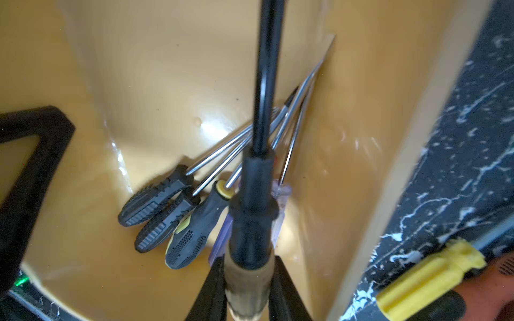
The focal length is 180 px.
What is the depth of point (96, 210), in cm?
12.6
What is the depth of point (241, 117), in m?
0.117
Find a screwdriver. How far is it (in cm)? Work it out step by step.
Position in the image: (148, 201)
Opposite edges: (179, 164), (192, 184)
Size in the image = sqrt((192 - 179)**2 + (184 - 164)**2) = 24 px
Real size ~ 1.6 cm
Depth = focal length * real size / size in the image = 180 * 1.6 / 24 = 12.0 cm
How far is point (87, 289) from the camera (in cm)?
11.4
